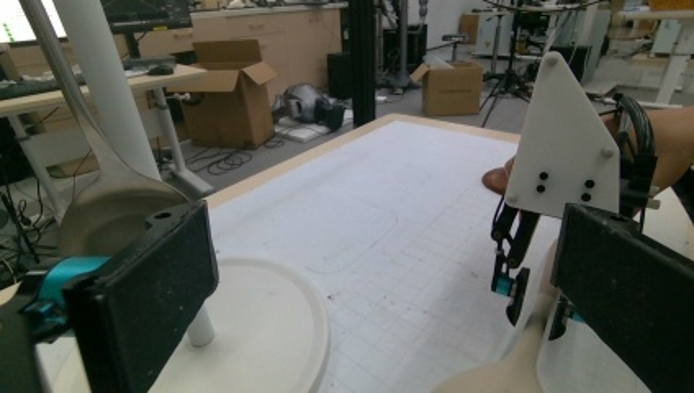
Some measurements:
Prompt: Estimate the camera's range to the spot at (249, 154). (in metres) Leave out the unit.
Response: 2.37

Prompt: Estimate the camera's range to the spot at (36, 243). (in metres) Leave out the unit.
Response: 1.55

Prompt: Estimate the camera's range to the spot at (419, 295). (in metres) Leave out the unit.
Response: 0.33

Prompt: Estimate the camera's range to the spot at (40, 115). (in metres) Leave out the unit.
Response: 1.69

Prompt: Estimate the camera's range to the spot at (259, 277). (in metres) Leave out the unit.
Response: 0.35

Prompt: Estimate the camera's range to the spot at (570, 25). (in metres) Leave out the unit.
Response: 3.27

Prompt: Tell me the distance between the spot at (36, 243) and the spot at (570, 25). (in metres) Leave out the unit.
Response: 4.24

